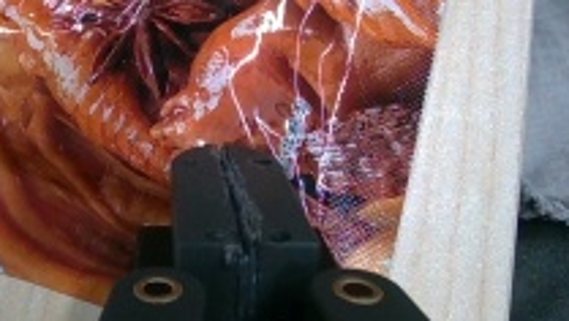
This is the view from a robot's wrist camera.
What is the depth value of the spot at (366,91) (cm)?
It's roughly 12.2 cm from the lens.
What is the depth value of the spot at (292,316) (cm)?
It's roughly 7.7 cm from the lens.
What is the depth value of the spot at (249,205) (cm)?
It's roughly 8.2 cm from the lens.
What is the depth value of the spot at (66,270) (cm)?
It's roughly 10.3 cm from the lens.
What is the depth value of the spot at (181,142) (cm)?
It's roughly 10.6 cm from the lens.
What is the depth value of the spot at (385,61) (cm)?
It's roughly 12.4 cm from the lens.
